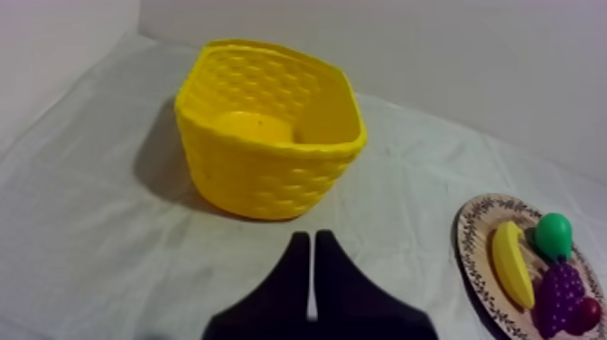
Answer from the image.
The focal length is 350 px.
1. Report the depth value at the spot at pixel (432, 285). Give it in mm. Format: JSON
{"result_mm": 362}
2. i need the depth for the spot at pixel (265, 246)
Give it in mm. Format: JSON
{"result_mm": 346}
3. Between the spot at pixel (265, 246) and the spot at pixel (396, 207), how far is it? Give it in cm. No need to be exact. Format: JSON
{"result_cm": 19}
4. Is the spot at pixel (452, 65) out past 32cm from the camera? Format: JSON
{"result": true}
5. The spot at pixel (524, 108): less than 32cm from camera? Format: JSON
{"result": false}
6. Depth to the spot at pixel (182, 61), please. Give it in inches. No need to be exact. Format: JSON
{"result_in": 24}
